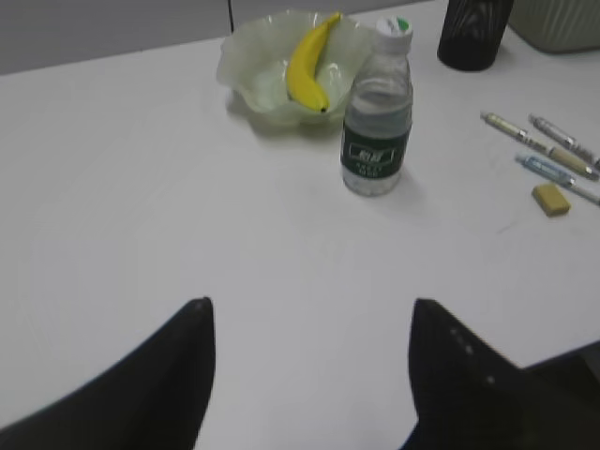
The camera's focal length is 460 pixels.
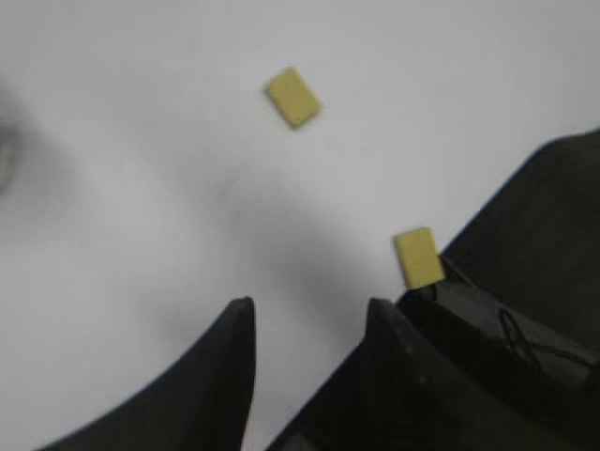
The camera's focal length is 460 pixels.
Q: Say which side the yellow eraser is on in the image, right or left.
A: right
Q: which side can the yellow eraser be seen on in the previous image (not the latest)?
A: right
